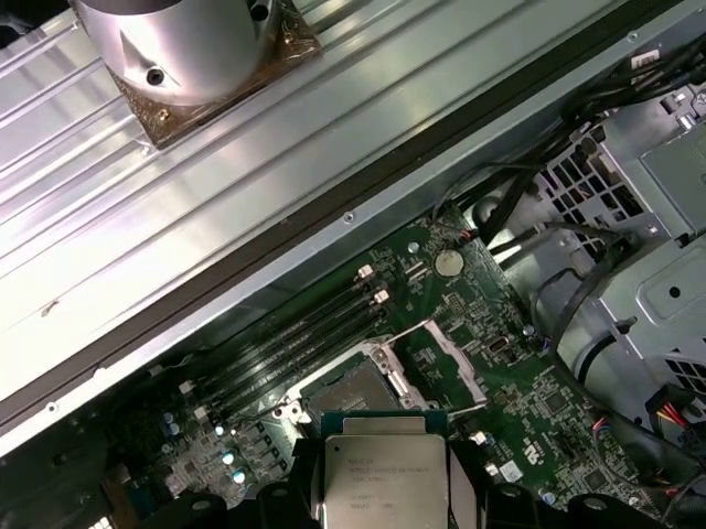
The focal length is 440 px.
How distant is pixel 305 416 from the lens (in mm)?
309

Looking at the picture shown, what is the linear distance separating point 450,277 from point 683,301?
0.137 m

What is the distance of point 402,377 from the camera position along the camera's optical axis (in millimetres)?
300

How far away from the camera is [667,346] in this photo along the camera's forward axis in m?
0.228

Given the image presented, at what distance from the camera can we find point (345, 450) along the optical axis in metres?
0.143

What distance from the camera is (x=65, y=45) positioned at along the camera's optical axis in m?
0.374

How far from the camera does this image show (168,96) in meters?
0.341

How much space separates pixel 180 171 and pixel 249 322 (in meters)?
0.143

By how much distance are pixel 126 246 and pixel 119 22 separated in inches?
6.42

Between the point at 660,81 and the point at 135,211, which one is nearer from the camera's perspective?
the point at 660,81

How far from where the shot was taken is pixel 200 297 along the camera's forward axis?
169 mm

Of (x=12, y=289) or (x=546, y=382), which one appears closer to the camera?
(x=546, y=382)

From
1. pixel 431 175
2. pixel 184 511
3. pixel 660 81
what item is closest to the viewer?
pixel 184 511

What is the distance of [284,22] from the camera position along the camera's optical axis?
35.4 centimetres

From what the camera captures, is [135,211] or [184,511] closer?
[184,511]

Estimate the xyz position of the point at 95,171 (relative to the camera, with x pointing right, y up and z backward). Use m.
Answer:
(-0.215, 0.083, -0.361)

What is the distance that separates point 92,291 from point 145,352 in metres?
0.224

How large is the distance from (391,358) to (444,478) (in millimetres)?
162

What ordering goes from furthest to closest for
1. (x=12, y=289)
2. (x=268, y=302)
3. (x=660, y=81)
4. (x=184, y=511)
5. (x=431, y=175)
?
(x=12, y=289) → (x=268, y=302) → (x=660, y=81) → (x=431, y=175) → (x=184, y=511)

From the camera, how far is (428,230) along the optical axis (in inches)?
12.66

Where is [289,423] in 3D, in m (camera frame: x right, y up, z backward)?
(-0.045, -0.109, -0.309)

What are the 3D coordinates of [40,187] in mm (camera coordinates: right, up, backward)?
(-262, 69, -361)
